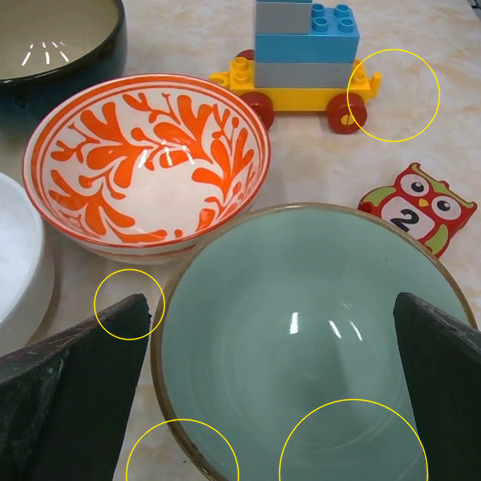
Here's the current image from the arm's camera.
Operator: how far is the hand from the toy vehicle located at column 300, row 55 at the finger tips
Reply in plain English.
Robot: Straight-line range from the fingertips to the toy vehicle located at column 300, row 55: 7 inches.
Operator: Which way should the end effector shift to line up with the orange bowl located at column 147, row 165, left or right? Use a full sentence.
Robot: Relative to my fingers, the orange bowl located at column 147, row 165 is on my left.
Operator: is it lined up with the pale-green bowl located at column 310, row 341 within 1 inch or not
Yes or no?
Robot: no
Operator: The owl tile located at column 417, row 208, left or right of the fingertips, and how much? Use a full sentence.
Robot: Seen from the wrist camera, the owl tile located at column 417, row 208 is offset from the fingertips by 3 inches right.
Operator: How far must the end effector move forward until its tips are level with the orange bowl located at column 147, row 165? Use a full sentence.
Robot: The forward distance from the fingertips along the approach axis to the orange bowl located at column 147, row 165 is 5 inches.
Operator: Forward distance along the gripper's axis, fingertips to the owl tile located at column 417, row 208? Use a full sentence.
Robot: To be level with the owl tile located at column 417, row 208, the gripper must still advance 4 inches.
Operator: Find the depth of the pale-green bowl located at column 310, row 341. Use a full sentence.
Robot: In this image, the depth of the pale-green bowl located at column 310, row 341 is roughly 8 inches.
